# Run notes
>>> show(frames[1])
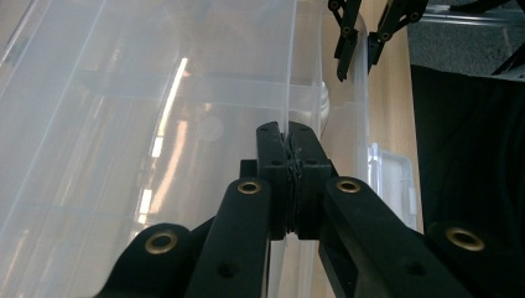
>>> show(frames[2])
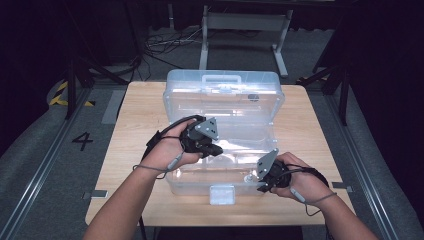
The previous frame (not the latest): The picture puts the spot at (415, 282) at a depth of 47 millimetres.
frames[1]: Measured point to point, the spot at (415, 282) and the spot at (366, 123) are 153 millimetres apart.
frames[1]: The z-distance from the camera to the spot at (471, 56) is 1019 millimetres.
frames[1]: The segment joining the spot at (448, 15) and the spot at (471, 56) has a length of 210 millimetres.
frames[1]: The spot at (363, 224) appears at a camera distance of 62 millimetres.
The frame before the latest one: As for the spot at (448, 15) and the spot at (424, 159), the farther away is the spot at (448, 15).
